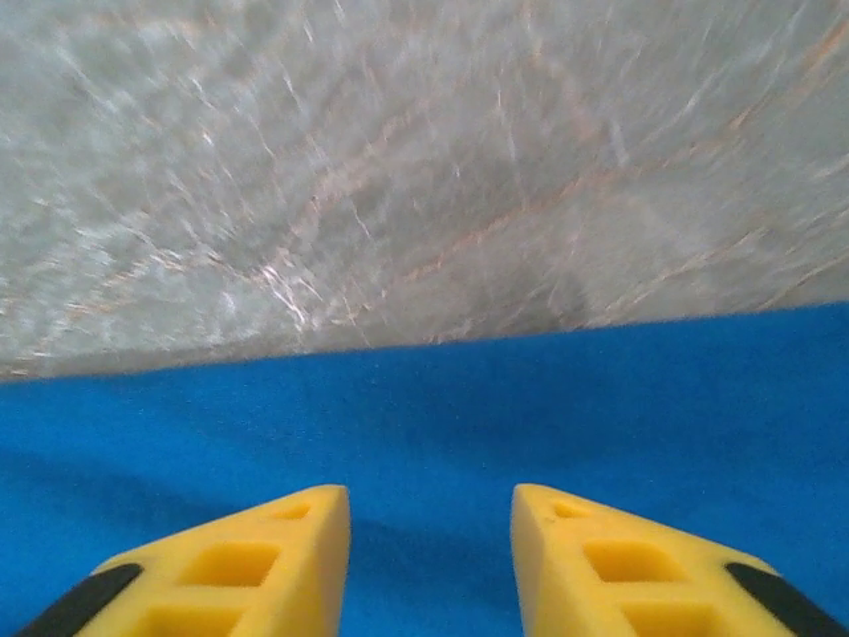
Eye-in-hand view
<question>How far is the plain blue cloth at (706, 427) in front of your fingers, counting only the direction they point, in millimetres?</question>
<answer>26mm</answer>
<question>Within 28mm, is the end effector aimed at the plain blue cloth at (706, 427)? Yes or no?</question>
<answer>No</answer>
